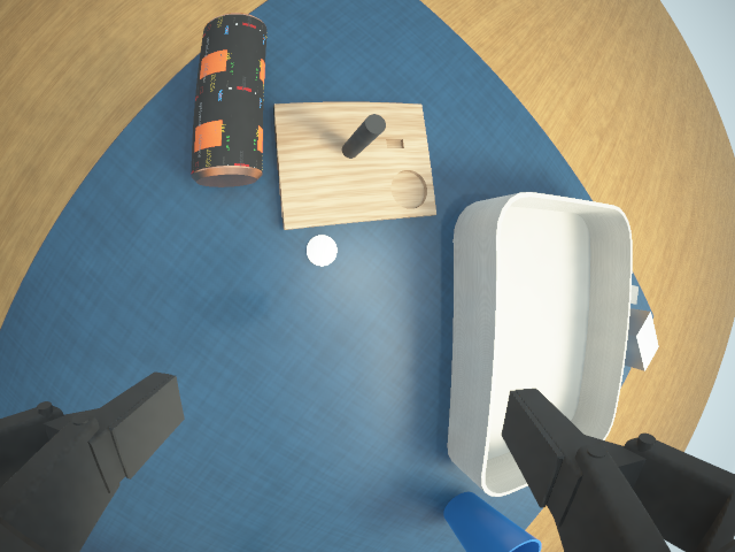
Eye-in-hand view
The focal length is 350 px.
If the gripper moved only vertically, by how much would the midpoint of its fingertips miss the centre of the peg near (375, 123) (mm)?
Approx. 141 mm.
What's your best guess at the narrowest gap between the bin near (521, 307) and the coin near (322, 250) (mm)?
Approx. 111 mm.
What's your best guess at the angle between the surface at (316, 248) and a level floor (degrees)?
Approx. 0 deg.
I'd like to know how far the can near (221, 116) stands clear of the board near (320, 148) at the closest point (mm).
Approx. 12 mm.
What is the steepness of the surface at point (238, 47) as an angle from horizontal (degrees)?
Approx. 12 deg.
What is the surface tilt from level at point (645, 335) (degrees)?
Approx. 1 deg.
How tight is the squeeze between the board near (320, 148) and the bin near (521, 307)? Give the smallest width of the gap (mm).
Approx. 27 mm.
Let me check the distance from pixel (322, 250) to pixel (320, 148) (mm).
Approx. 82 mm.
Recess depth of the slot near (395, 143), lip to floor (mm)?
Approx. 5 mm.
